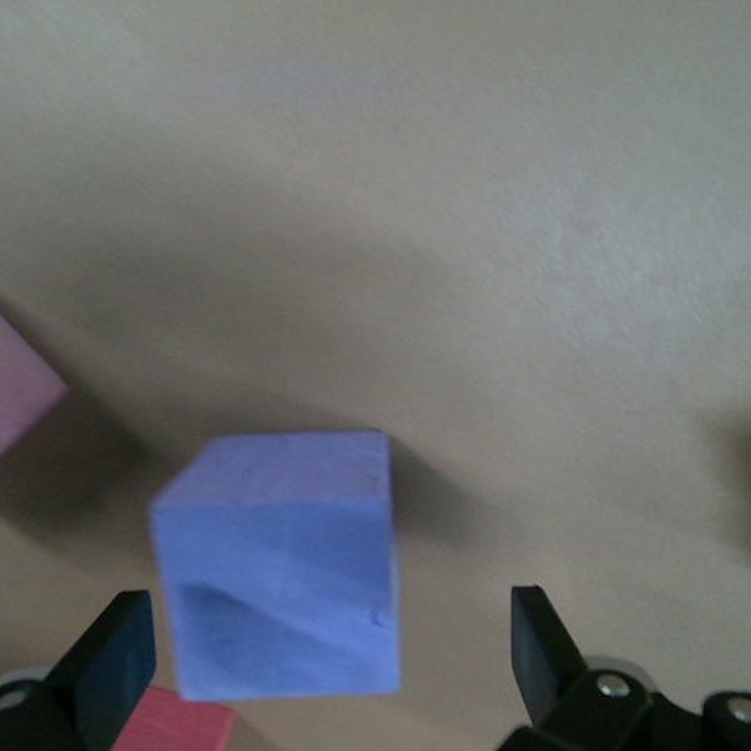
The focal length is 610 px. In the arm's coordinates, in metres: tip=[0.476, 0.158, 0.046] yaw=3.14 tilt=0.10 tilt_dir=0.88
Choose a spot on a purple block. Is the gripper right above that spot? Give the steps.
Purple block: pixel (277, 562)
Where the gripper would land: (333, 597)
Gap right in the image ≈ -0.010 m
Gap up in the image ≈ 0.020 m
Image right, in the arm's axes = (cos(yaw), sin(yaw)) = (cos(3.14), sin(3.14)) = (-1.000, 0.002)
Image up, in the arm's axes = (-sin(yaw), cos(yaw)) = (-0.002, -1.000)
Move = gap right · image right + gap up · image up = -0.010 · (-1.000, 0.002) + 0.020 · (-0.002, -1.000) = (0.010, -0.020) m
New position = tip + move = (0.476, 0.158) + (0.010, -0.020) = (0.486, 0.138) m
Length of the move = √(0.010² + (-0.020)²) = 0.022 m
Lined up (within 0.02 m)? 0.022 ≥ 0.02, so no
